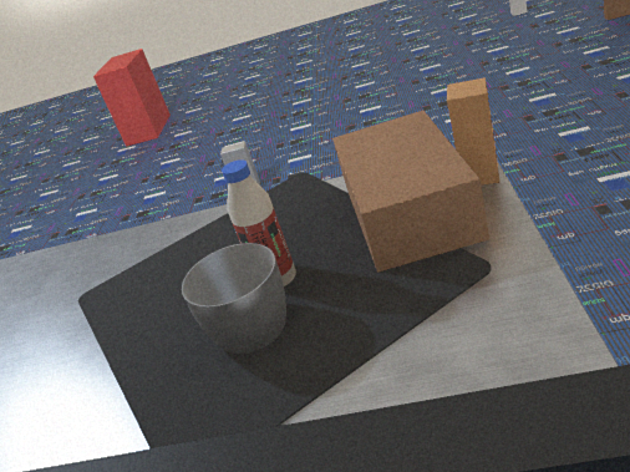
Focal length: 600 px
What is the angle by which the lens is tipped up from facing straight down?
~58 deg
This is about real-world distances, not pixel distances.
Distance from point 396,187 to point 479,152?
~15.7 cm
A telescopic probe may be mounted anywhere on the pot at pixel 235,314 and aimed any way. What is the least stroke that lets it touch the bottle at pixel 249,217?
~1.0 cm
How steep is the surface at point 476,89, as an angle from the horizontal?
~2 deg
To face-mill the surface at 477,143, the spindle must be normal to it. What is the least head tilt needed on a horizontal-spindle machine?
~0 deg
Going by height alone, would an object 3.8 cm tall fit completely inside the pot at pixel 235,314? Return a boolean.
True
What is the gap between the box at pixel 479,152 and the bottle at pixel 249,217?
~25.2 cm
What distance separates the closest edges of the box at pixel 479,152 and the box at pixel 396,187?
~1.2 cm
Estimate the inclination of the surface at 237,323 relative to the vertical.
~4 deg
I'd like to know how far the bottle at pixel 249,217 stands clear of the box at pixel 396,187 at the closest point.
~9.5 cm
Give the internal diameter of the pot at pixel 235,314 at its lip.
~10.2 cm
